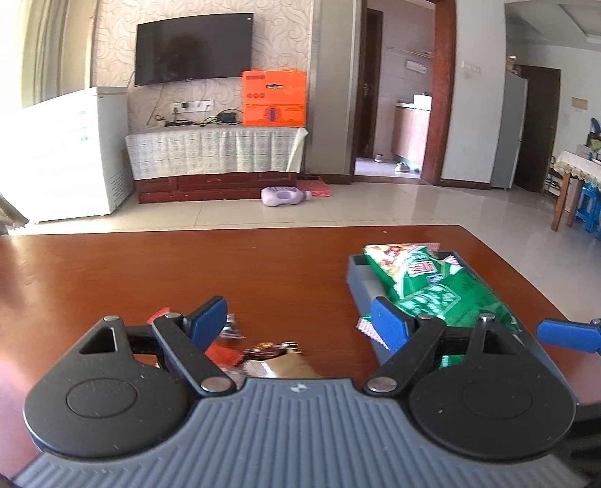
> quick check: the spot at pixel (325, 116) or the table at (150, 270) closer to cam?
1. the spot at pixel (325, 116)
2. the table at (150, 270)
2
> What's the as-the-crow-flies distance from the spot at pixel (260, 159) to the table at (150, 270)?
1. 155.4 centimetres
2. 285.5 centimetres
1
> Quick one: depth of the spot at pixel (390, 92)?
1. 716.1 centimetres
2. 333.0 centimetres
2
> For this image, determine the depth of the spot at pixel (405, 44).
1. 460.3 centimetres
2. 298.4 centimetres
2
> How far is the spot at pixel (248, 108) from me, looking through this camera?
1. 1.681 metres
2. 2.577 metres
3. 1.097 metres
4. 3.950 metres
1
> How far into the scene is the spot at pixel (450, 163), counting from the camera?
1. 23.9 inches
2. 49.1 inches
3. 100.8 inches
3
